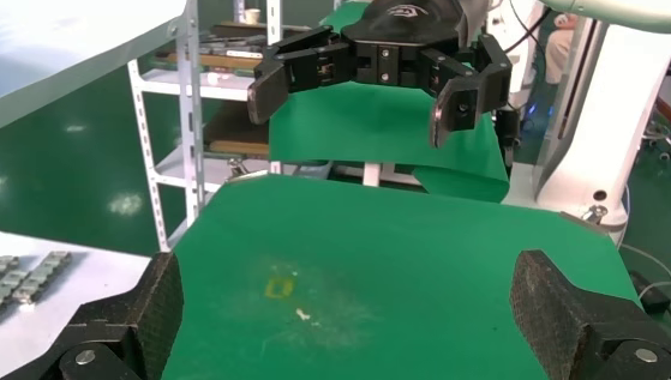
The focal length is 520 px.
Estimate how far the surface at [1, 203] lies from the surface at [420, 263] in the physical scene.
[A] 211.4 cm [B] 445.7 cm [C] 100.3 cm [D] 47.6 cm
[A] 211.4 cm
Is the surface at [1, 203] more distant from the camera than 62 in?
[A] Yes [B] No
[A] Yes
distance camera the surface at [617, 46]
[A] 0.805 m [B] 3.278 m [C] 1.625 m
[C] 1.625 m
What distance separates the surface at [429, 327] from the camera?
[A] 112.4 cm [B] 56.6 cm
[B] 56.6 cm
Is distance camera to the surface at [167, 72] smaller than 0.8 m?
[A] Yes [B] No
[B] No
